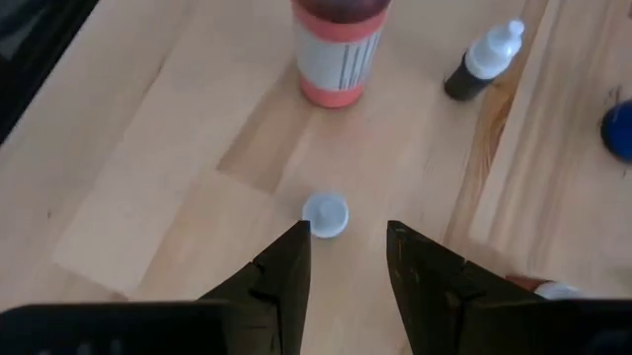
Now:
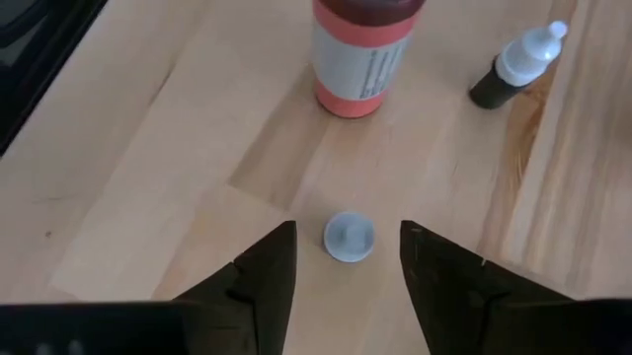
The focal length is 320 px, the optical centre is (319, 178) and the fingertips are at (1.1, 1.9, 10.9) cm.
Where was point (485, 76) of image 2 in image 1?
[457, 69]
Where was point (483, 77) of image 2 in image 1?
[455, 70]
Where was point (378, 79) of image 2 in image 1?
[354, 72]
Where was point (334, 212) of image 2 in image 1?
[313, 192]
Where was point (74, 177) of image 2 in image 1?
[71, 162]
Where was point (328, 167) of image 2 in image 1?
[310, 153]
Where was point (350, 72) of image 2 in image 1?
[328, 66]
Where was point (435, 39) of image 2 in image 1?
[412, 34]
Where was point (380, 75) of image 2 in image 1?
[355, 68]
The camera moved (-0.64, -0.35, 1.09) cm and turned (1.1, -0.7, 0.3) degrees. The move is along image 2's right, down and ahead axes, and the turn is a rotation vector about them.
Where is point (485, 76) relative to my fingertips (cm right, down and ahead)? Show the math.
Match in image 1: (457, 69)
Lens distortion: small
Without the rotation = (457, 69) rotated by (-1.1, 0.7, -0.3) degrees = (460, 75)
Parallax in x = 460 - 485 = -25 px
Pixels from centre = 460 - 319 = 141 px
Depth = (focal length · move right - pixels from centre · move ahead) / parallax = (320 · (-0.64) - 141 · 1.09) / (-25) = (-204.8 - 153.69) / (-25) = -358.49 / (-25) = 14.3 cm
Right of the camera = (x - centre x) · depth / focal length = (485 - 319) · 14.3 / 320 = 7.4 cm
Down from the camera = (y - centre y) · depth / focal length = (76 - 178) · 14.3 / 320 = -4.6 cm
From the fingertips = (right, down, depth) - fingertips = (7.4, -4.6, 14.3) - (1.1, 1.9, 10.9) = (6.3, -6.5, 3.4) cm
Between the fingers? no
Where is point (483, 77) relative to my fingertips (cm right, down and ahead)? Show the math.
Match in image 1: (455, 70)
Lens distortion: small
Without the rotation = (455, 70) rotated by (-1.1, 0.7, -0.3) degrees = (458, 76)
Parallax in x = 458 - 483 = -25 px
Pixels from centre = 458 - 319 = 139 px
Depth = (focal length · move right - pixels from centre · move ahead) / parallax = (320 · (-0.64) - 139 · 1.09) / (-25) = (-204.8 - 151.51) / (-25) = -356.31 / (-25) = 14.3 cm
Right of the camera = (x - centre x) · depth / focal length = (483 - 319) · 14.3 / 320 = 7.3 cm
Down from the camera = (y - centre y) · depth / focal length = (77 - 178) · 14.3 / 320 = -4.5 cm
From the fingertips = (right, down, depth) - fingertips = (7.3, -4.5, 14.3) - (1.1, 1.9, 10.9) = (6.2, -6.4, 3.4) cm
Between the fingers? no
